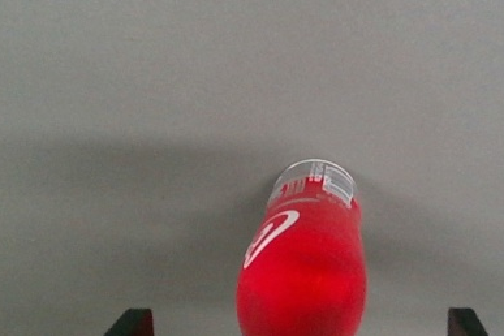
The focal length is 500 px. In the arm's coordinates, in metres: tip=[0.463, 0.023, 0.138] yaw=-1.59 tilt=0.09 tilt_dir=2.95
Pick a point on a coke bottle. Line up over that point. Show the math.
Coke bottle: at (300, 317)
Spot straight below the gripper: (294, 318)
Offset right in the image: about 0.003 m
Offset up in the image: about 0.007 m
Image right, in the arm's axes = (cos(yaw), sin(yaw)) = (cos(-1.59), sin(-1.59)) = (-0.019, -1.000)
Image up, in the arm's axes = (-sin(yaw), cos(yaw)) = (1.000, -0.019)
Move = offset right * image right + offset up * image up = 0.003 * (-0.019, -1.000) + 0.007 * (1.000, -0.019) = (0.007, -0.003) m
Target = tip + move = (0.463, 0.023) + (0.007, -0.003) = (0.470, 0.020) m
Length of the move = sqrt(0.007^2 + (-0.003)^2) = 0.008 m
Already lined up (within 0.02 m)? 0.008 < 0.02, so yes
